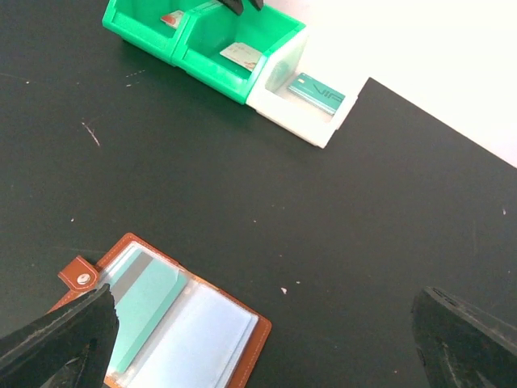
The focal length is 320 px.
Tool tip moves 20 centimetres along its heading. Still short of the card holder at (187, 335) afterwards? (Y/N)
N
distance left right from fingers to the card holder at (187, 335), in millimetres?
left: 59 millimetres
